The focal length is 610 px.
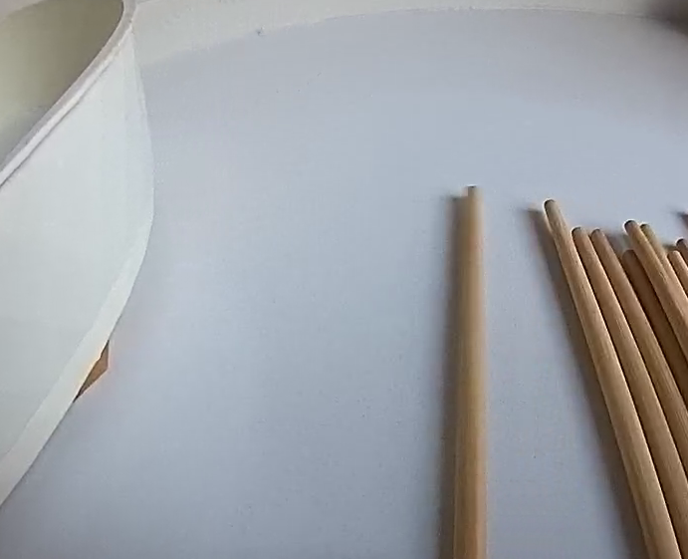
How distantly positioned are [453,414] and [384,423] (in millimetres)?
17

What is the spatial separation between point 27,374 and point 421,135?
16.7 centimetres

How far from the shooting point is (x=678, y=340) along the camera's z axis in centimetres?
14.5

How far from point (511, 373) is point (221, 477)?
0.259 ft

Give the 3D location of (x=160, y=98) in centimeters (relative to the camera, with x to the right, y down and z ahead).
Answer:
(-10.0, -10.1, 31.2)

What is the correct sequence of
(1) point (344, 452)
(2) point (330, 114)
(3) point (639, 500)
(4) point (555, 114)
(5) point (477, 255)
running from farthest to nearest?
(2) point (330, 114) > (4) point (555, 114) > (5) point (477, 255) > (1) point (344, 452) > (3) point (639, 500)

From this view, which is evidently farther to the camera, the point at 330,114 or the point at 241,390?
the point at 330,114

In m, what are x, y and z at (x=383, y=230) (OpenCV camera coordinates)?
(0.013, -0.016, 0.200)

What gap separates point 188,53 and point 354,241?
22.7cm

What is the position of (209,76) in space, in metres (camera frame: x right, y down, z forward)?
(-0.076, -0.113, 0.319)

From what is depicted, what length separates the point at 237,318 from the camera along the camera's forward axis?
18.3cm

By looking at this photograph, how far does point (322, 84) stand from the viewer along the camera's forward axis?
0.934ft

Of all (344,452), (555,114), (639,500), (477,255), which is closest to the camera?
(639,500)

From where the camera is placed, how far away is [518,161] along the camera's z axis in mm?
217

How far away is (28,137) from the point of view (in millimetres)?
122

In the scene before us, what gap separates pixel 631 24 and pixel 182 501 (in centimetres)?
33.5

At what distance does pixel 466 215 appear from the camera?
0.648ft

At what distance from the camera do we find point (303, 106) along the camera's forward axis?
0.272 meters

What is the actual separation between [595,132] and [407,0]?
0.167 metres

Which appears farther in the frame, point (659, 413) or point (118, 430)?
point (118, 430)

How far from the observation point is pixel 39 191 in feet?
0.419

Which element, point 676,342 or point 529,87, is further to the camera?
point 529,87

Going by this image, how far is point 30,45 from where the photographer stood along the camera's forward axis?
26.2 cm
